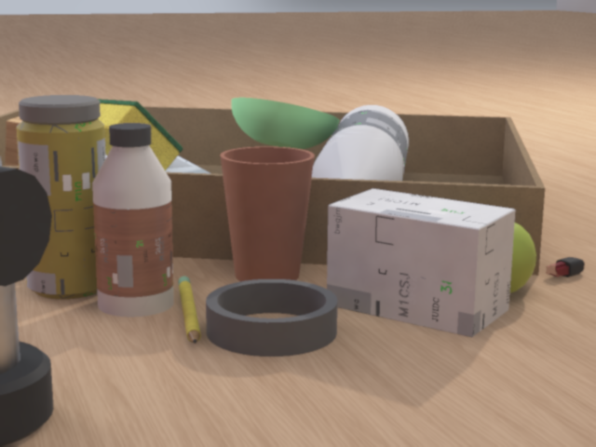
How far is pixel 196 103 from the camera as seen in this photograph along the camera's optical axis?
1.821 meters

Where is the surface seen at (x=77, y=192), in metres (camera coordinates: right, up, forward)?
(-0.163, 0.023, 0.726)

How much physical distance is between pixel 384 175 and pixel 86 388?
0.412 metres

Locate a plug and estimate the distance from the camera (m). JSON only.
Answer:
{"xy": [566, 267], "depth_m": 0.808}

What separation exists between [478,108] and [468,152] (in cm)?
62.6

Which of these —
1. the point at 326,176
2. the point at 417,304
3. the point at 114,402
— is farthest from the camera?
the point at 326,176

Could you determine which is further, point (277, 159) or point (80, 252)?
point (277, 159)

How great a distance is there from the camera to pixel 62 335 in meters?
0.675

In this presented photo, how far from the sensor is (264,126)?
3.382 ft

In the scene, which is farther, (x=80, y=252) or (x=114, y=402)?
(x=80, y=252)

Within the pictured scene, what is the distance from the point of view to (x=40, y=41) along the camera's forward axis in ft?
10.716

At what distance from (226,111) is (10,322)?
28.59 inches

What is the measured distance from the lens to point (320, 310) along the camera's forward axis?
65.9 centimetres

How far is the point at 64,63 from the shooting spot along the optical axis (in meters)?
2.535

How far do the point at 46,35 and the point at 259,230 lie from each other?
9.755ft

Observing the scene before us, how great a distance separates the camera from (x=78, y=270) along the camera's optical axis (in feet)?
2.427

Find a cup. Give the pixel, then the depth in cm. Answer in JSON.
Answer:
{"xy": [267, 209], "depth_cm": 76.1}

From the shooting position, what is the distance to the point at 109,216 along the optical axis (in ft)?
2.284

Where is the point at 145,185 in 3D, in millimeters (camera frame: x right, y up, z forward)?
(-108, 27, 693)
